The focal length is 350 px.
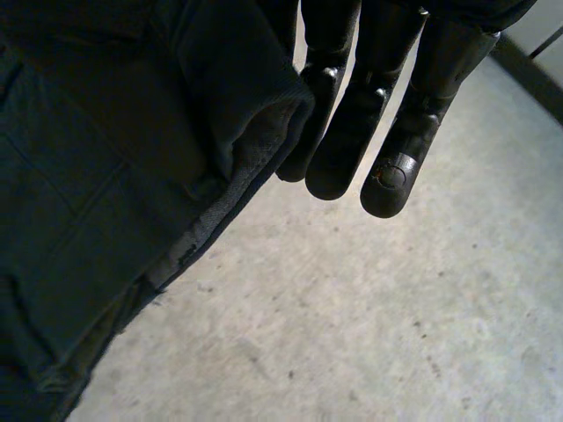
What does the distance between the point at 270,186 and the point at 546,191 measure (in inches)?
31.58

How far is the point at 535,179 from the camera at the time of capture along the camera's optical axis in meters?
0.95

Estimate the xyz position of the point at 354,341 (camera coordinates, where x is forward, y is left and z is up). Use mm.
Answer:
(593, -130, -229)

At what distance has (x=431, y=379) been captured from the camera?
1.990 feet

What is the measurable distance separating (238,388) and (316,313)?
0.17 m

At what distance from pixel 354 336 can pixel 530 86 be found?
1052 millimetres

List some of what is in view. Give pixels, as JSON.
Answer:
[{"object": "garment", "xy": [87, 221]}]

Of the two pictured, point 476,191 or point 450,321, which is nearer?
point 450,321

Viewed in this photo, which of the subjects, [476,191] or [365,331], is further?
[476,191]

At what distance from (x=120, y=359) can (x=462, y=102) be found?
105.1cm

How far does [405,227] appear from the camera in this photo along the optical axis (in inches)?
29.05

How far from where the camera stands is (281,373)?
0.54m

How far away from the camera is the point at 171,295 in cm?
53.5

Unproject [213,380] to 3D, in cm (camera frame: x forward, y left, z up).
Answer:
(50.3, 9.5, -25.1)

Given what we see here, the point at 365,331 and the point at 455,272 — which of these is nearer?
the point at 365,331

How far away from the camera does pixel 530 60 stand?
1082 millimetres

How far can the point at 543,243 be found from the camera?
0.85 m

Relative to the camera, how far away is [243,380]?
515mm
